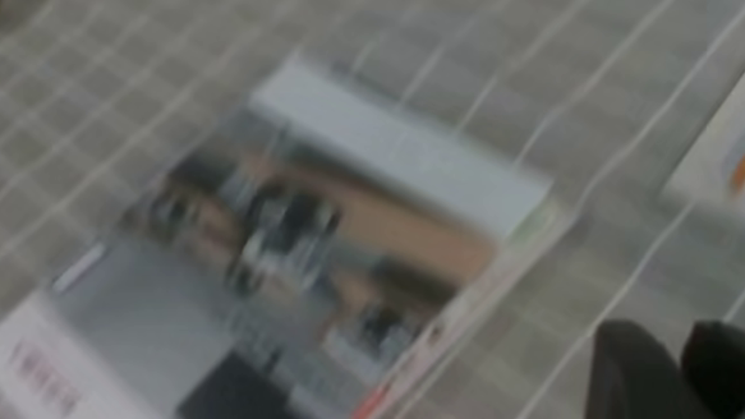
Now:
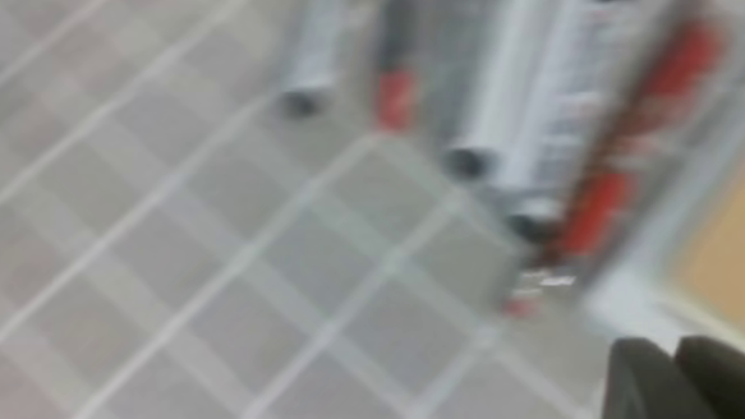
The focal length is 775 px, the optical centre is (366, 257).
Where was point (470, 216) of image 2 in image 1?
out of view
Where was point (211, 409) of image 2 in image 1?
out of view
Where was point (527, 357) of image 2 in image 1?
out of view
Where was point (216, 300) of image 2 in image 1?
out of view
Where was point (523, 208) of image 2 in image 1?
out of view
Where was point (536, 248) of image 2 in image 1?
out of view
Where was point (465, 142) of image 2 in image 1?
out of view
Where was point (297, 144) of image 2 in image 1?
out of view
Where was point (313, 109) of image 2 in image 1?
out of view
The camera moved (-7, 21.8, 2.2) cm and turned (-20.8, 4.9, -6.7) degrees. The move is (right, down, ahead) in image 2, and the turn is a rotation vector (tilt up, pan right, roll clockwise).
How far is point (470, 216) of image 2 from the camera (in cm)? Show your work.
Same point in image 1: out of view, so can't triangulate
Depth ~ 31.9 cm
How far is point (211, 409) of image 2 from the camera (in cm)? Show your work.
Same point in image 1: out of view, so can't triangulate
Depth ~ 29.8 cm
